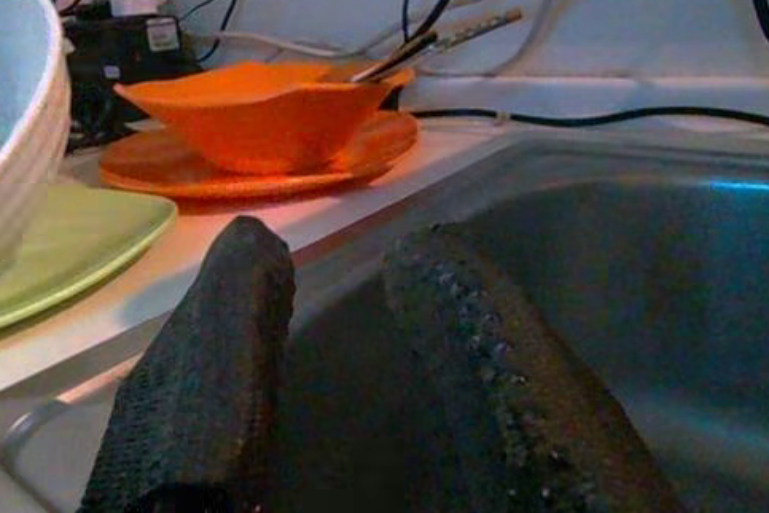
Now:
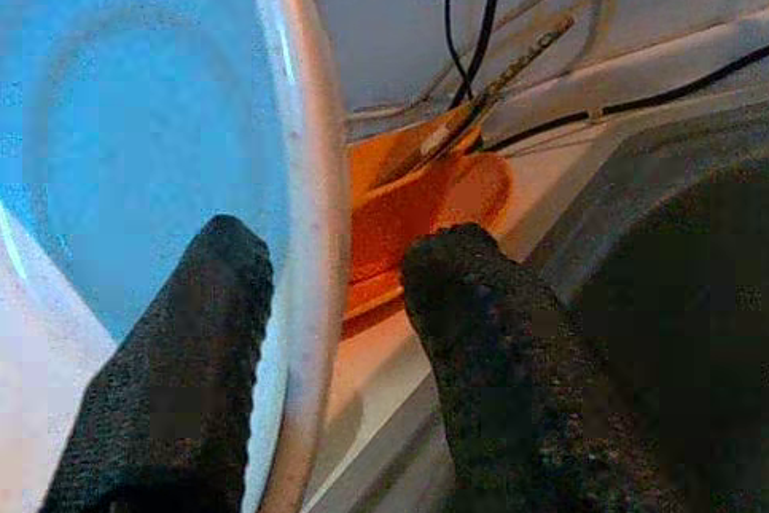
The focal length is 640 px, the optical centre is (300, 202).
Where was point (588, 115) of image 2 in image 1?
[496, 115]
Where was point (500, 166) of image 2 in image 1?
[411, 125]
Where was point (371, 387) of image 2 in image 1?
hidden
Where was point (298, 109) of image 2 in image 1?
moved
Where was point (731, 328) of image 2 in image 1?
[551, 310]
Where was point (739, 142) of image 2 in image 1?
[611, 166]
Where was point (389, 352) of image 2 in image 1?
hidden
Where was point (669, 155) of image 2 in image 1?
[553, 160]
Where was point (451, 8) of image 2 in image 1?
out of view
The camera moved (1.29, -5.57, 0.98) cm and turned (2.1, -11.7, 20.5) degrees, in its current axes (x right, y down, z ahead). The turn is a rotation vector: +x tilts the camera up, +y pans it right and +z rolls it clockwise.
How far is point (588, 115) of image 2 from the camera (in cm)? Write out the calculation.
Match in image 1: (496, 115)
Lens distortion: small
Without the rotation = (496, 115) rotated by (-2.1, 11.7, -20.5) degrees = (602, 40)
Disparity in y = 40 - 115 = -75 px
Pixels from centre = 40 - 202 = -162 px
Depth = (focal length · move down - pixels from centre · move ahead) / disparity = (640 · (-5.57) - (-162) · 0.98) / (-75) = (-3564.8 - (-158.76)) / (-75) = -3406.04 / (-75) = 45.4 cm
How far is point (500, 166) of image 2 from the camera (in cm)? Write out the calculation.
Match in image 1: (411, 125)
Lens distortion: small
Without the rotation = (411, 125) rotated by (-2.1, 11.7, -20.5) degrees = (516, 85)
Disparity in y = 85 - 166 = -81 px
Pixels from centre = 85 - 202 = -117 px
Depth = (focal length · move down - pixels from centre · move ahead) / disparity = (640 · (-5.57) - (-117) · 0.98) / (-81) = (-3564.8 - (-114.66)) / (-81) = -3450.14 / (-81) = 42.6 cm
